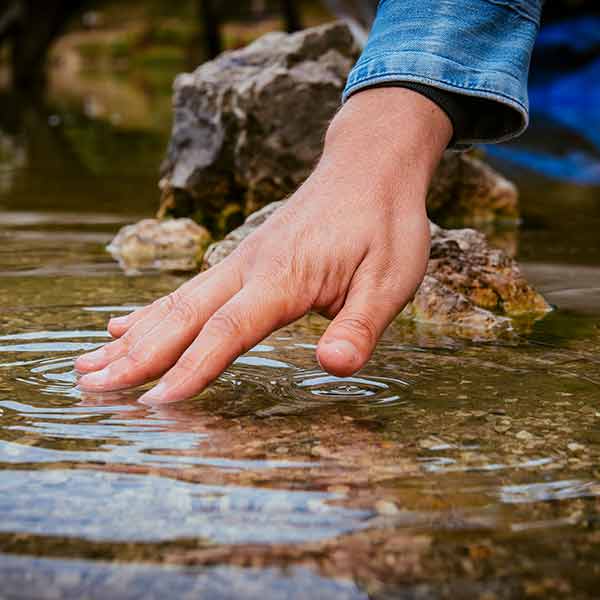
sensor-to-rock @ (x=285, y=134) distance (inches):
44.1
which farther pixel (x=142, y=236) or pixel (x=452, y=29):
pixel (x=142, y=236)
3D dist the rock @ (x=285, y=134) to pixel (x=452, y=29) (inches):
21.3
pixel (x=84, y=479) to pixel (x=290, y=133) straight line (inches):
25.1
pixel (x=84, y=479) distance from lens (inches):
20.2
pixel (x=290, y=133) range from camera (inches):
44.2
